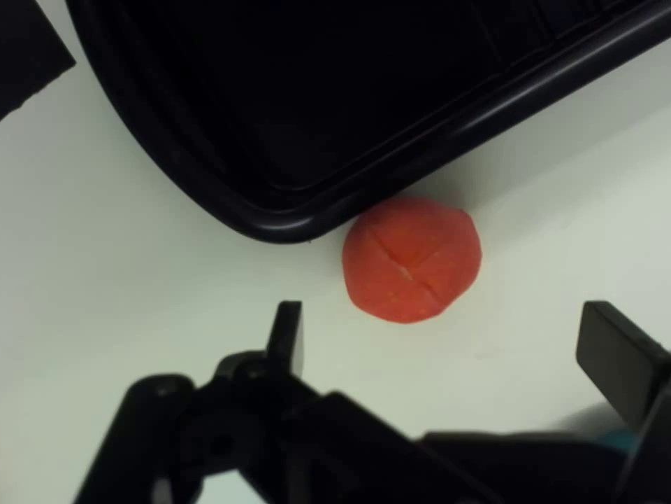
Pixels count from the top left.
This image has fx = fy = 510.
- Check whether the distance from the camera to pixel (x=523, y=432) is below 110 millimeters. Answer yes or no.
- no
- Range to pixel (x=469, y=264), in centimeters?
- Around 18.1 centimeters.
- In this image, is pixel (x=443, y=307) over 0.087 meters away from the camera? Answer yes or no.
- yes
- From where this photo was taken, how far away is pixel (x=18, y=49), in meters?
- 0.228 meters, roughly.
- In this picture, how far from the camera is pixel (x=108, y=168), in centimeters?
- Looks like 23.6 centimeters.
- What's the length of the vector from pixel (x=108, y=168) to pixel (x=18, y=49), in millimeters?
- It comes to 63 millimeters.
